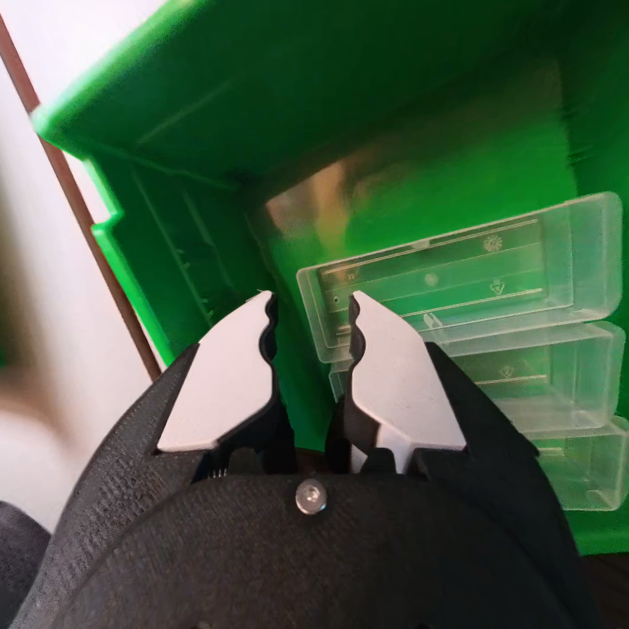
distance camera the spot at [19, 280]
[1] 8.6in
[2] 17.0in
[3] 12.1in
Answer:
[1] 8.6in
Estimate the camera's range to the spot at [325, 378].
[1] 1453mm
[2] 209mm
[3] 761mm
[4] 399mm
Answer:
[2] 209mm
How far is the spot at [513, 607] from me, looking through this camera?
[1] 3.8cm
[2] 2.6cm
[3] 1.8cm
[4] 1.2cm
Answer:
[1] 3.8cm
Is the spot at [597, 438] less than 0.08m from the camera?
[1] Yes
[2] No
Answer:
[2] No
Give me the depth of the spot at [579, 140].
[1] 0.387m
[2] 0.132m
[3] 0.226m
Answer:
[2] 0.132m
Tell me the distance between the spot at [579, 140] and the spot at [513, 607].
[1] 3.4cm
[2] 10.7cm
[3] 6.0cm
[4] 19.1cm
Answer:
[4] 19.1cm
